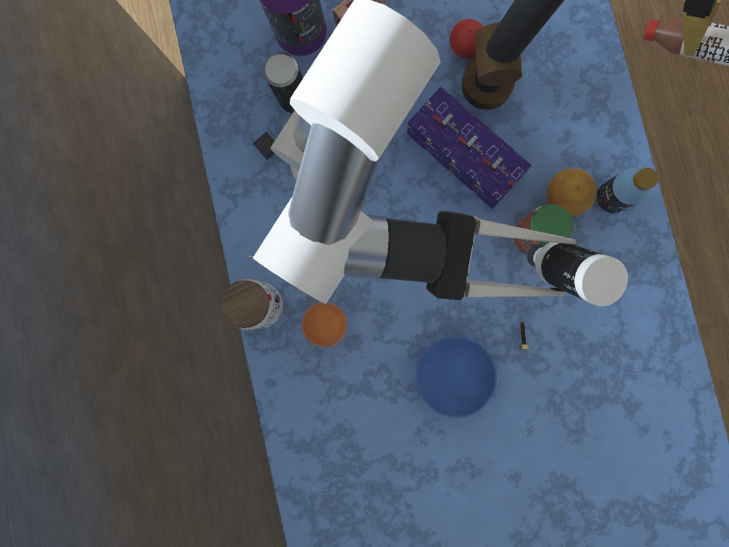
In camera coordinates, the jar located at [251, 304] has a depth of 968 mm.
In camera coordinates, the spot at [338, 6] has a depth of 1041 mm.
In camera coordinates, the cube located at [264, 145] has a depth of 1074 mm.
In camera coordinates, the bowl located at [456, 376] has a depth of 1059 mm.
